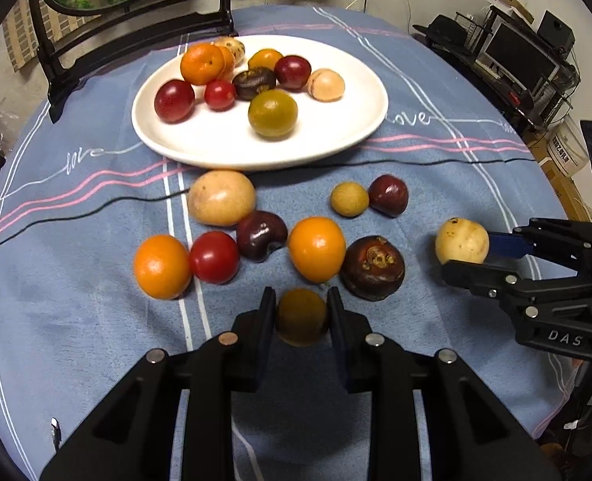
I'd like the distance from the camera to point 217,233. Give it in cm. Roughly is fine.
Somewhere near 14 cm.

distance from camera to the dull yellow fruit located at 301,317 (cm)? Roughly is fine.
I'd say 10 cm.

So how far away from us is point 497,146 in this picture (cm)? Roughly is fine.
Around 23 cm.

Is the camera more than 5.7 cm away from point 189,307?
yes

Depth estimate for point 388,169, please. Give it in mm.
That's 192 mm.

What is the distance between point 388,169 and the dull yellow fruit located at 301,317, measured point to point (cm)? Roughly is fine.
15 cm or so.

